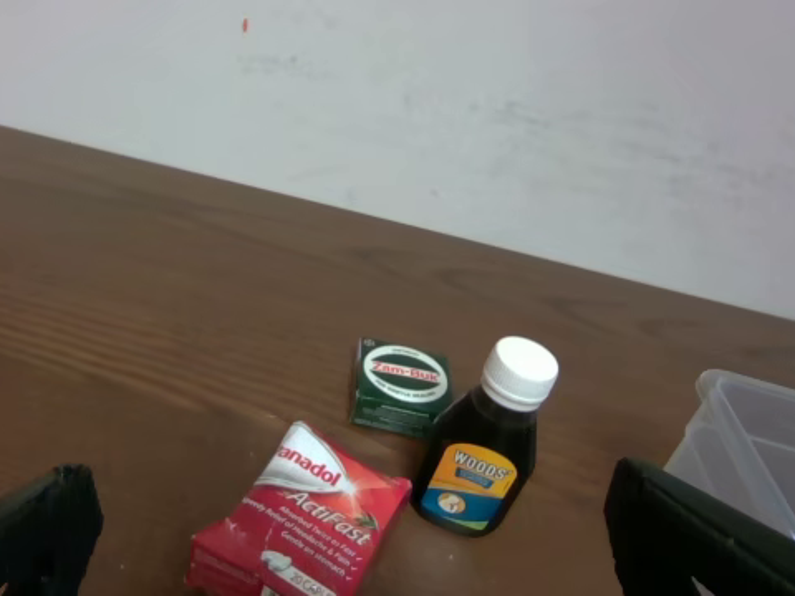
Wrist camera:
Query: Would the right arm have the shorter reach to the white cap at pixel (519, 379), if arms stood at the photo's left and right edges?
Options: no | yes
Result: yes
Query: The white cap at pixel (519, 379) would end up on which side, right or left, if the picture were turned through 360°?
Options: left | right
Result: right
